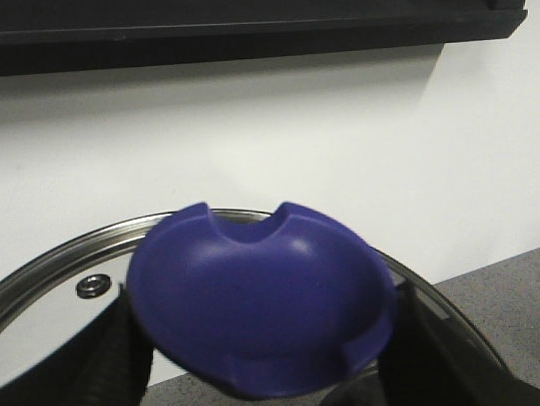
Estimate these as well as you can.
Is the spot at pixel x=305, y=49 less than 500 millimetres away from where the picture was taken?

yes

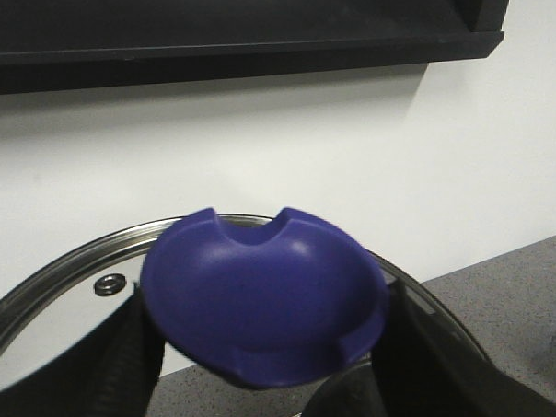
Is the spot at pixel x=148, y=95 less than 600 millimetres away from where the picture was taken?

yes

